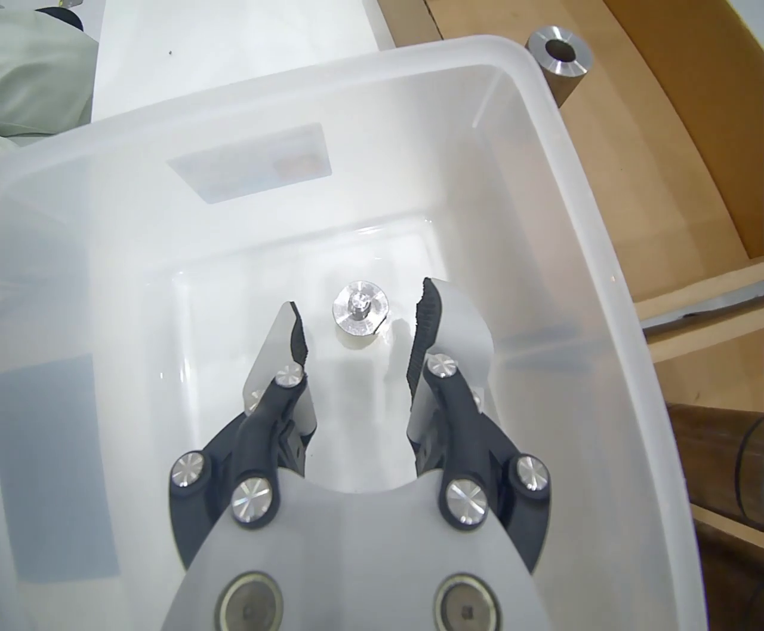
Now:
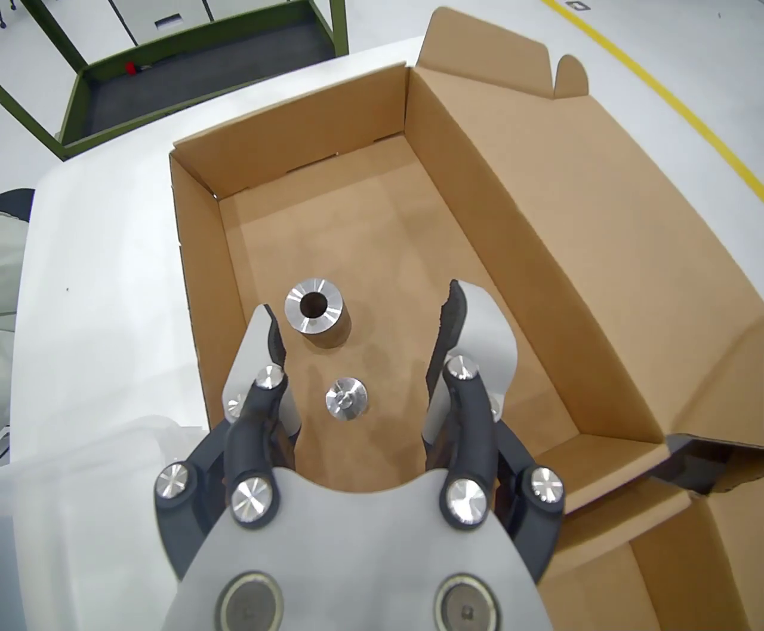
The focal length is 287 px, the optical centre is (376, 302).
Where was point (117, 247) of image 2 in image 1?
[236, 14]
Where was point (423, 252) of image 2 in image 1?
[610, 71]
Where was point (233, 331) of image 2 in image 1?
hidden
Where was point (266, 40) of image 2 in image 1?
out of view
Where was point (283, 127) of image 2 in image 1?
out of view
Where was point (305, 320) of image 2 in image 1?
[554, 63]
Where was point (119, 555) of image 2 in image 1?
[258, 339]
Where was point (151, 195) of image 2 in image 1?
out of view
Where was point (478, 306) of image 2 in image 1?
moved
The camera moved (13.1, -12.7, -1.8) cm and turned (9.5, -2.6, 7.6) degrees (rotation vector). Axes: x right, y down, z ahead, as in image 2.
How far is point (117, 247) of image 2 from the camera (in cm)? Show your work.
Same point in image 1: (236, 14)
Lens distortion: too large to triangulate
Estimated depth ≈ 27.9 cm
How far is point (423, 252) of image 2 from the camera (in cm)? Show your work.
Same point in image 1: (610, 71)
Lens distortion: too large to triangulate
Estimated depth ≈ 24.4 cm
